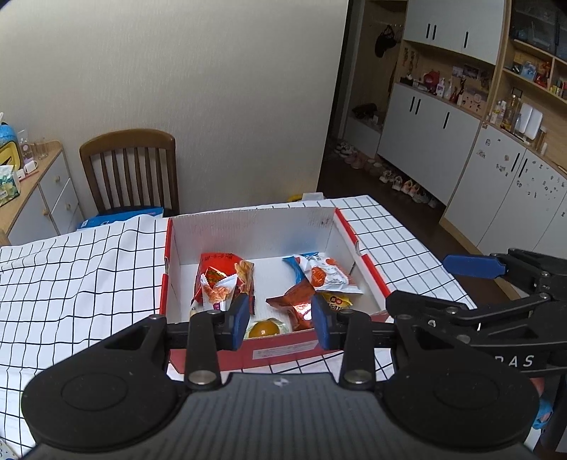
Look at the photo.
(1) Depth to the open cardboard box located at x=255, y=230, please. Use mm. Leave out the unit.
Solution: 437
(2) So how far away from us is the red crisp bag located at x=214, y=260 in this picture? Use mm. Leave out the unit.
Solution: 398
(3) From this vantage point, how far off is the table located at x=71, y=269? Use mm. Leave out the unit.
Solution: 394
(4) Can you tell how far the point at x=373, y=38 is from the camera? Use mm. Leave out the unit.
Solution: 2229
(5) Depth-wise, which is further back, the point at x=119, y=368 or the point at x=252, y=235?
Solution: point at x=252, y=235
